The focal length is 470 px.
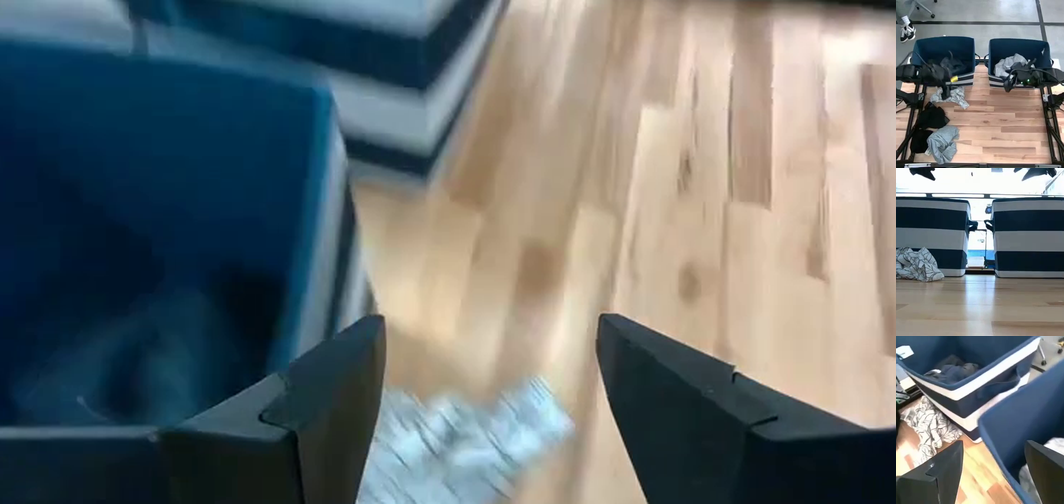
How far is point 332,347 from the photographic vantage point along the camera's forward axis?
3.35 inches

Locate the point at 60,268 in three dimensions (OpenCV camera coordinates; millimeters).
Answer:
(-288, 12, 344)

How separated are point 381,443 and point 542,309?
0.574 feet

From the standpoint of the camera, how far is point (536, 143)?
0.48 meters

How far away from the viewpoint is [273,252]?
0.35 metres

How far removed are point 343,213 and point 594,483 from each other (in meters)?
0.28

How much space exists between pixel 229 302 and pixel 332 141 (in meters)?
0.25

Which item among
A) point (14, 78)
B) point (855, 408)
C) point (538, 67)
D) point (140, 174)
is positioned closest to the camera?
point (14, 78)

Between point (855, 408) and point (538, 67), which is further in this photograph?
point (538, 67)

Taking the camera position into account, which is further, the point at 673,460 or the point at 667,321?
the point at 667,321

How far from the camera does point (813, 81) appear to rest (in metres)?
0.50

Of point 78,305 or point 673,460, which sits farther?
point 78,305

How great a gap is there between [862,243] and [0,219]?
684mm

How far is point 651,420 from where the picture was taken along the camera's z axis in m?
0.08

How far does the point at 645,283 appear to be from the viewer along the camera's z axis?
0.41 m

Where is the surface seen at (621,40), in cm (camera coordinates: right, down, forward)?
(20.3, -24.6, 53.8)

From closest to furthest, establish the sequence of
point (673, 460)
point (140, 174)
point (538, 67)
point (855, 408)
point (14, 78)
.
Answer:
1. point (673, 460)
2. point (14, 78)
3. point (140, 174)
4. point (855, 408)
5. point (538, 67)

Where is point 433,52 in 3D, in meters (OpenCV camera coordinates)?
(-0.008, -0.124, 0.290)

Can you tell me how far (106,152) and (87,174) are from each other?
5.1cm

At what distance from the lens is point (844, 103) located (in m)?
0.48

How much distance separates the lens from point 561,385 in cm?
37.9

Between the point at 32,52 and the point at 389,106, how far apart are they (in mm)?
197

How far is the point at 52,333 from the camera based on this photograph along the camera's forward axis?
347 mm
